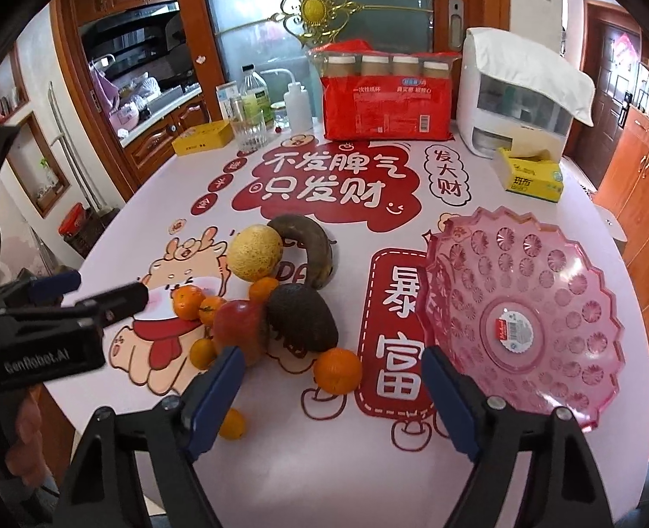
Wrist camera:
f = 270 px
Q1. More than 100 millimetres between the camera and the red-and-yellow apple seen at (241, 327)? Yes or no?
A1. Yes

Q2. Give me the depth of the red pack seen at (386, 104). (Unit: mm) Use a full sentence.
A2. The image puts the red pack seen at (386, 104) at a depth of 463 millimetres.

Q3. So how far away from us is pixel (302, 346) in this picture (mm)? Use a full sentence.
A3. The range from the camera to pixel (302, 346) is 247 millimetres.

Q4. Judge whether the blackened overripe banana seen at (308, 245) lies more than 130 millimetres away from the camera. Yes or no?
A4. Yes

Q5. Quick one: depth of pixel (273, 403) (mm)? Use a full sentence.
A5. The distance between the lens and pixel (273, 403) is 235 millimetres.

